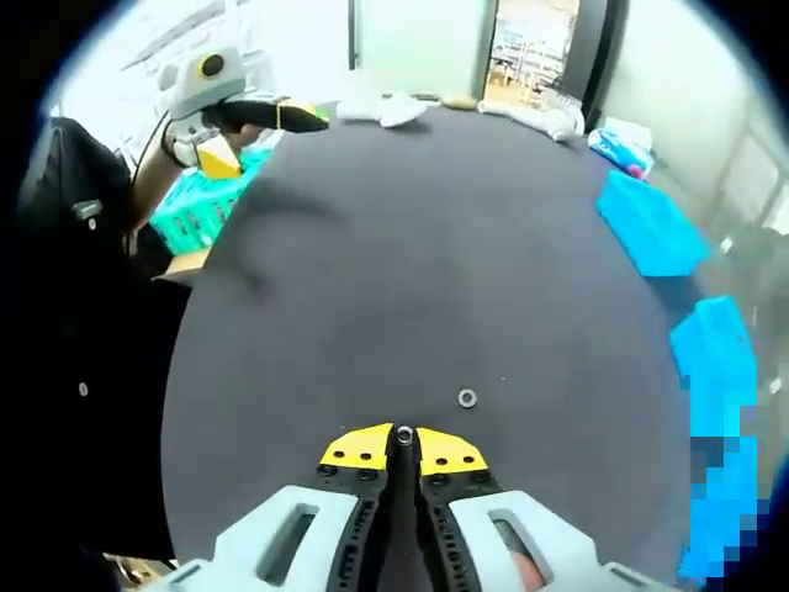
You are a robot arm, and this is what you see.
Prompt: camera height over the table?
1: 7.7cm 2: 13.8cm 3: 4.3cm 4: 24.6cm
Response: 2

